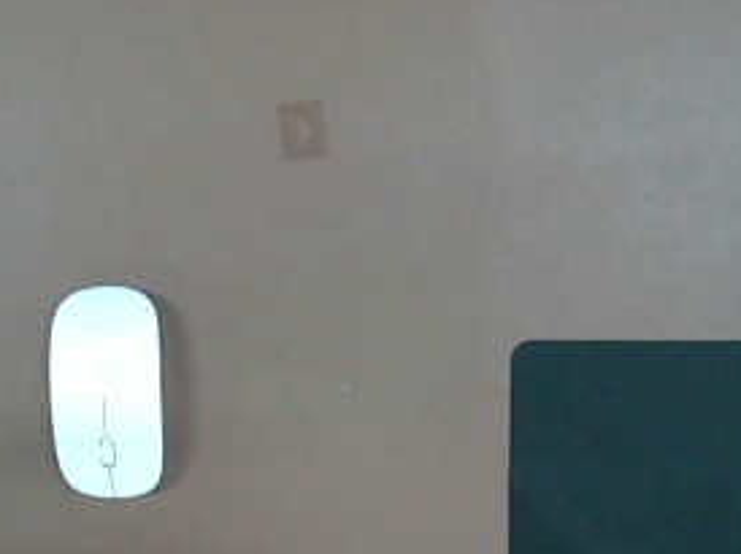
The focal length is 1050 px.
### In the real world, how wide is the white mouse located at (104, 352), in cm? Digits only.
6.0

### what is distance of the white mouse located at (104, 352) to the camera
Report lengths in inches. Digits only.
22.0

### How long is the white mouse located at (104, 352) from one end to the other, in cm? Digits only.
11.4

